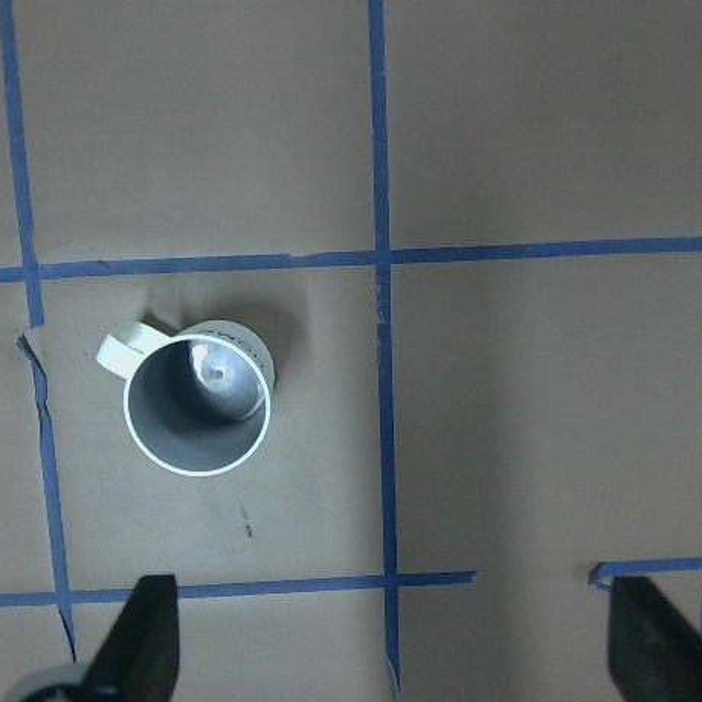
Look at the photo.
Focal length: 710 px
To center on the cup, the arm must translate left.
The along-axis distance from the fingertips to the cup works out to 13.3 inches.
